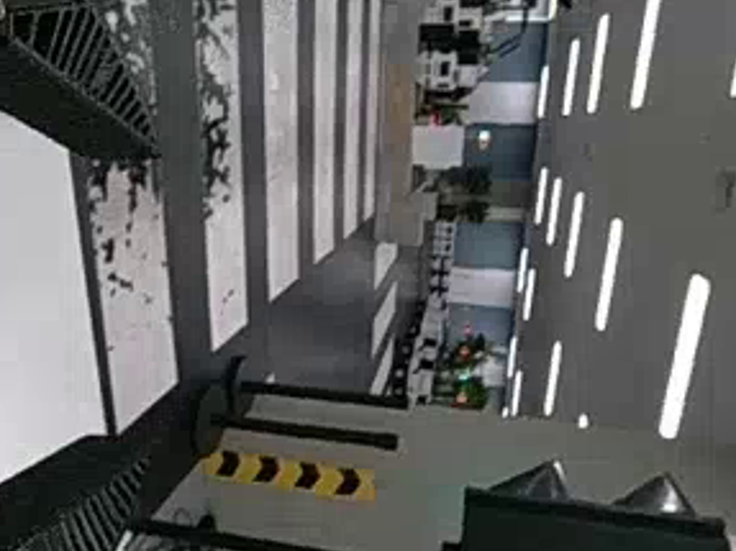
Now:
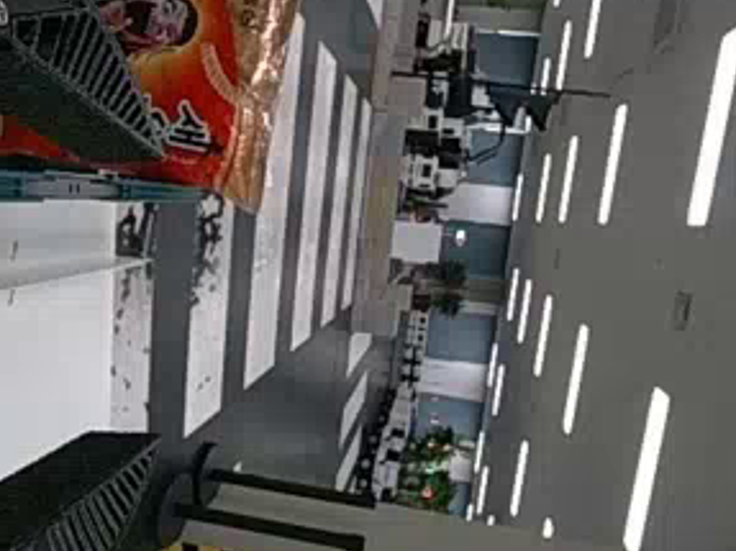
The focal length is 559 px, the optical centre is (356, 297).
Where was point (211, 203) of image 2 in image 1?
[214, 107]
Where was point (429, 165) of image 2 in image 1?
[447, 62]
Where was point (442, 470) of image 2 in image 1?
[475, 376]
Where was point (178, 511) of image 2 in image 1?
[214, 420]
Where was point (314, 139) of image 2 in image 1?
[319, 36]
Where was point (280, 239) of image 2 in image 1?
[293, 148]
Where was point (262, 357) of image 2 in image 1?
[286, 270]
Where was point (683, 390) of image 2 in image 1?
[725, 272]
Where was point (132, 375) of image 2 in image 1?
[151, 290]
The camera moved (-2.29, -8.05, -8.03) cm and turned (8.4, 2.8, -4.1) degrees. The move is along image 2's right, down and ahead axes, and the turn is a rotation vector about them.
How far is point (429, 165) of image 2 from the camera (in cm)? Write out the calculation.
In image 1: (447, 62)
Lens distortion: small
With the camera's turn undone = (447, 62) rotated by (-8.4, -2.8, 4.1) degrees = (428, 160)
Parallax in y = 160 - 165 = -5 px, too small to triangulate
Estimated depth ~ 895.8 cm
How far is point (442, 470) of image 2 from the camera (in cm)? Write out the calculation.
In image 1: (475, 376)
Lens distortion: small
With the camera's turn undone = (475, 376) rotated by (-8.4, -2.8, 4.1) degrees = (441, 468)
Parallax in y = 468 - 470 = -2 px, too small to triangulate
Estimated depth ~ 1033.7 cm
